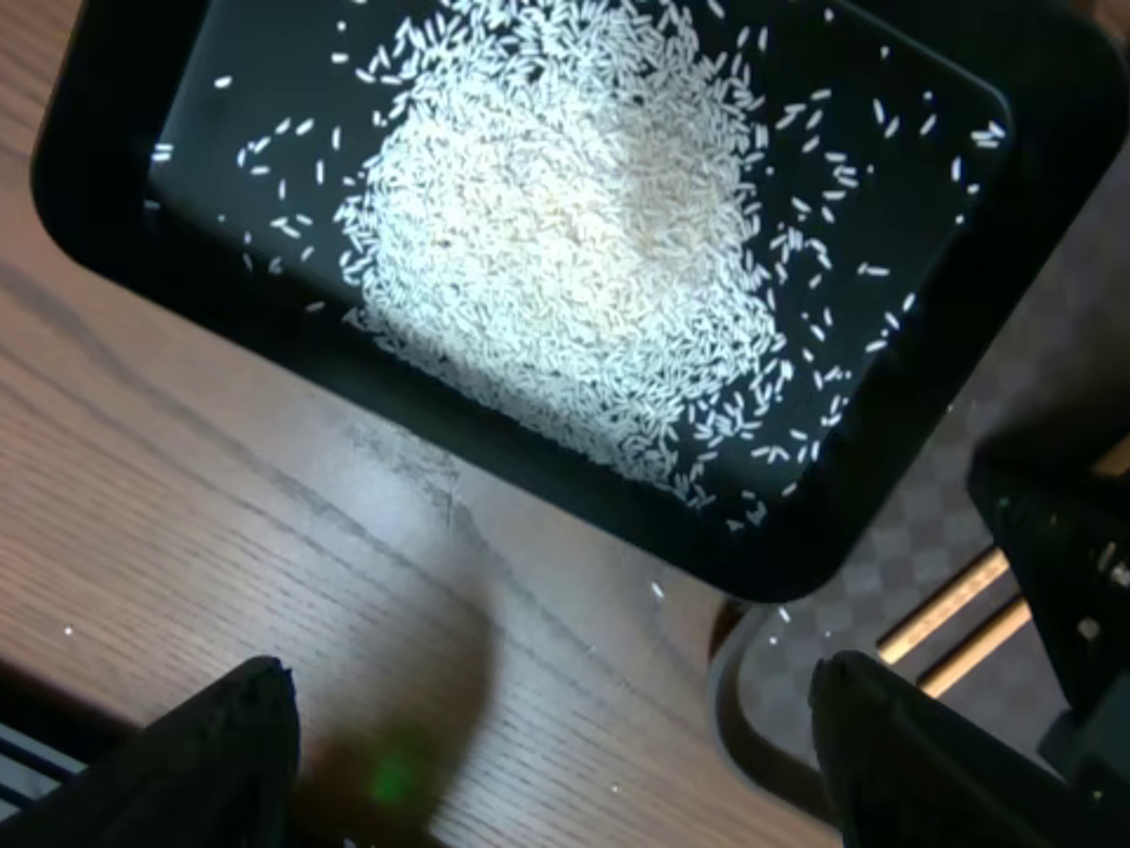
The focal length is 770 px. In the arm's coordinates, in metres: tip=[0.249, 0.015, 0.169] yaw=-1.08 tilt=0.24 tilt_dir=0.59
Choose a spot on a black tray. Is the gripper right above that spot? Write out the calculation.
Black tray: pixel (1015, 62)
Where the gripper would land: (556, 410)
Error right in the picture ≈ 0.135 m
Error up in the picture ≈ 0.112 m
Picture right, in the arm's axes = (cos(yaw), sin(yaw)) = (cos(-1.08), sin(-1.08)) = (0.471, -0.882)
Picture up, in the arm's axes = (-sin(yaw), cos(yaw)) = (0.882, 0.471)
Move = error right · picture right + error up · picture up = 0.135 · (0.471, -0.882) + 0.112 · (0.882, 0.471) = (0.162, -0.066) m
Target = tip + move = (0.249, 0.015) + (0.162, -0.066) = (0.411, -0.051) m
Distance to move = √(0.162² + (-0.066)²) = 0.175 m
Lined up (within 0.02 m)? 0.175 ≥ 0.02, so no
